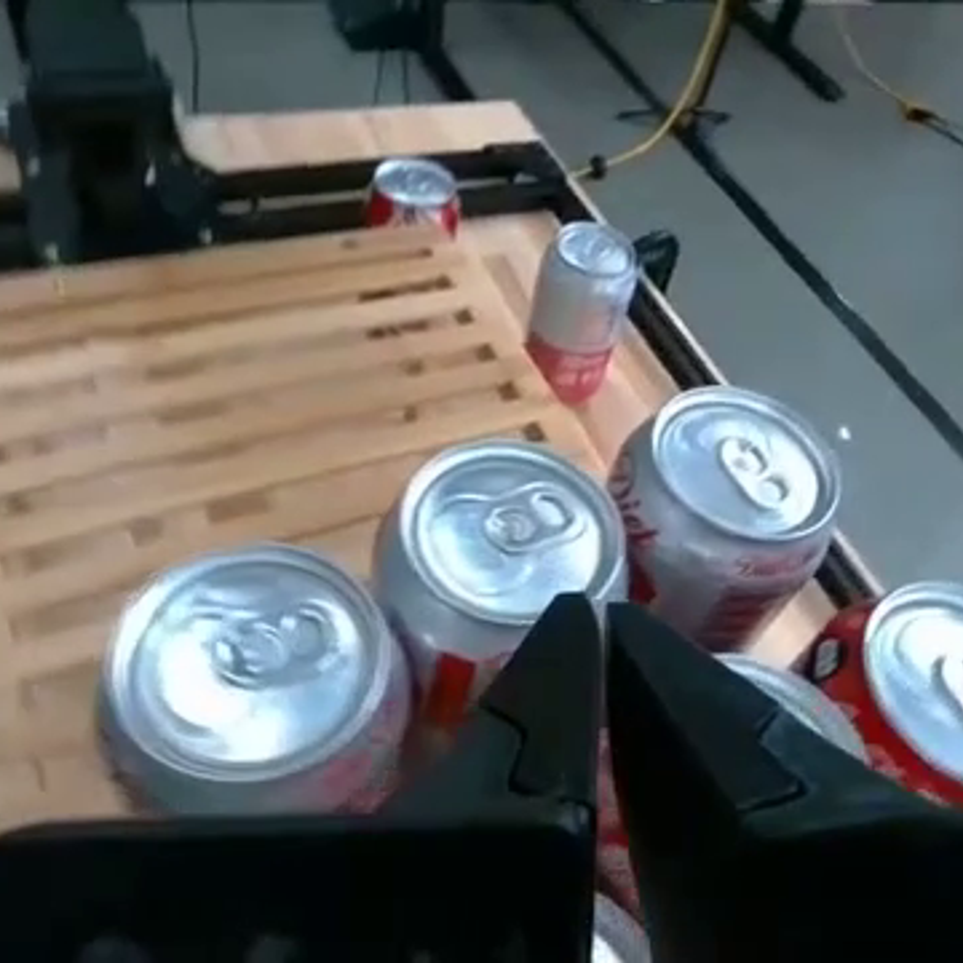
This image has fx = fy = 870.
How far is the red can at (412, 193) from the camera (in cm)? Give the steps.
True size ~ 5.8 cm
Endpoints: (371, 189), (459, 198)
Size in the image = sqrt((459 - 371)**2 + (198 - 189)**2) = 88 px
Distance from the camera = focal length * true size / size in the image = 870 * 5.8 / 88 = 57.3 cm
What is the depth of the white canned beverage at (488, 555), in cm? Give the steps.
True size ~ 6.2 cm
Endpoints: (396, 627), (589, 479)
Size in the image = sqrt((589 - 396)**2 + (627 - 479)**2) = 243 px
Distance from the camera = focal length * true size / size in the image = 870 * 6.2 / 243 = 22.2 cm
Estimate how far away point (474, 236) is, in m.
0.76
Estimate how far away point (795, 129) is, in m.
2.83
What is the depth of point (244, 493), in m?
0.35
